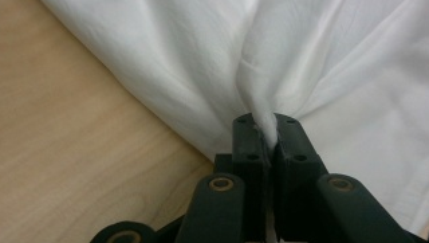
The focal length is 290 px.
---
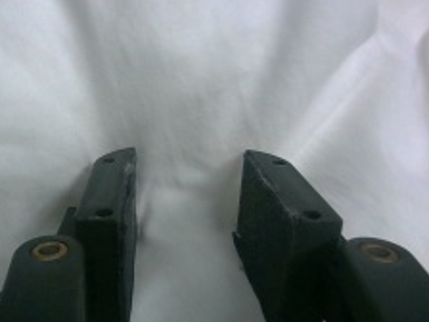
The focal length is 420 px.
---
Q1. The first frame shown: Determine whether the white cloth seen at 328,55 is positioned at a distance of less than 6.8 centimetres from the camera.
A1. no

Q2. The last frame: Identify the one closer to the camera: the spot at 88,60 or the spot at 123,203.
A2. The spot at 123,203, it seems.

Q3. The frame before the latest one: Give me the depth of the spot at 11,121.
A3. Roughly 14.0 centimetres from the viewpoint.

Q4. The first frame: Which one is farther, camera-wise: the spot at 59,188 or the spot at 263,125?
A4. The more distant is the spot at 59,188.

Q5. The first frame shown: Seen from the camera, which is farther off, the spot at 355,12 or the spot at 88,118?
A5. The spot at 355,12 is the farther one.

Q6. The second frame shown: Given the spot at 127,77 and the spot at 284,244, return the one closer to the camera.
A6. The spot at 284,244 is nearer the lens.

